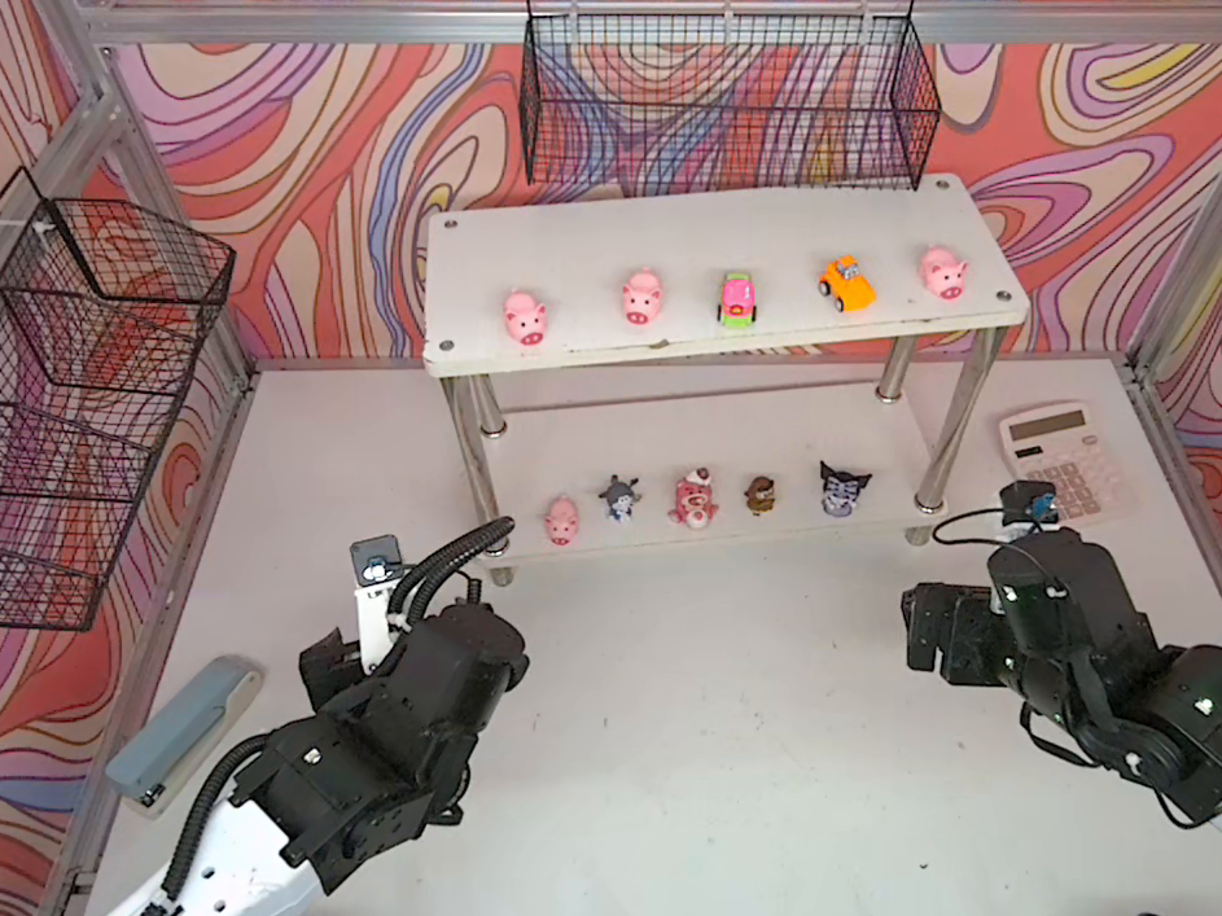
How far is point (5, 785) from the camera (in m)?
0.802
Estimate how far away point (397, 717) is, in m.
0.562
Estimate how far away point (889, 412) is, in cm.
111.2
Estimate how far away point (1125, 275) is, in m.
1.180
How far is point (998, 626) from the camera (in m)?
0.660
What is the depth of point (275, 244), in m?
1.130
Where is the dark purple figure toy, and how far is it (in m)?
(841, 489), 0.962 m
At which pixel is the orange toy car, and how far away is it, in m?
(852, 293), 0.775 m
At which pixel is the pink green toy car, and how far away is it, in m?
(736, 309), 0.749 m
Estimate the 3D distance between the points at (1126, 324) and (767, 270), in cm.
67.4
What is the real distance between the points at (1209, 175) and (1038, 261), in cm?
19.6
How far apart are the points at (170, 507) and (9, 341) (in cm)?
36.0
